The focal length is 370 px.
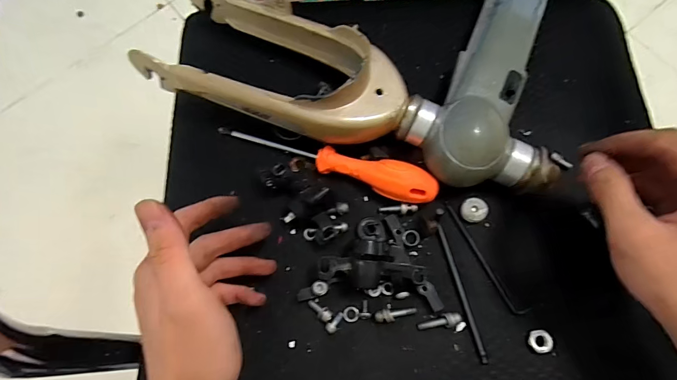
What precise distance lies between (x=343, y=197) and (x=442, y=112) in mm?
112

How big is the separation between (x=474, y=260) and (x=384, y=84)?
0.548 feet

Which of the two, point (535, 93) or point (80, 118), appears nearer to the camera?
point (535, 93)

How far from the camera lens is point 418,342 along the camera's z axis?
11.55 inches

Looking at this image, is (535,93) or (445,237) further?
(535,93)

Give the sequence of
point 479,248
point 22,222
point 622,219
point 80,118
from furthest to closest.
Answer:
1. point 80,118
2. point 22,222
3. point 479,248
4. point 622,219

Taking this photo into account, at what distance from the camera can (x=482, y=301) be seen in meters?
0.302

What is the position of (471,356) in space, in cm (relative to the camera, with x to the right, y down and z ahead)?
(10.4, 13.0, 28.7)

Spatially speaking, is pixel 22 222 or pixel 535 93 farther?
pixel 22 222

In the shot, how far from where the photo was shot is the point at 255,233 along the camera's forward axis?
286mm

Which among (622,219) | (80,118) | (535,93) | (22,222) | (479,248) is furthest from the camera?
(80,118)

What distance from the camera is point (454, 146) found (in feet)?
0.964

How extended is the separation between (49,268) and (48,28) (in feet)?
1.859

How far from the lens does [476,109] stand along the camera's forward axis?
12.16 inches

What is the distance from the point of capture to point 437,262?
31.6 centimetres

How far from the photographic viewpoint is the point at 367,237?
31.6 centimetres

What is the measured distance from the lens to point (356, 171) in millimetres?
319

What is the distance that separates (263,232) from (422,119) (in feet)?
0.515

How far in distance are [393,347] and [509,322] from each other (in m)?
0.096

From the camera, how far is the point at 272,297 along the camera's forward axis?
0.303m

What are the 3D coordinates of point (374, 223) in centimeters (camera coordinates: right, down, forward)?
(3.1, 2.9, 32.0)

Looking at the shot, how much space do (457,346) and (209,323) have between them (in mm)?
198

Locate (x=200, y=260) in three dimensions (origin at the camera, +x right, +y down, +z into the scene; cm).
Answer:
(-9.4, 4.9, 25.3)
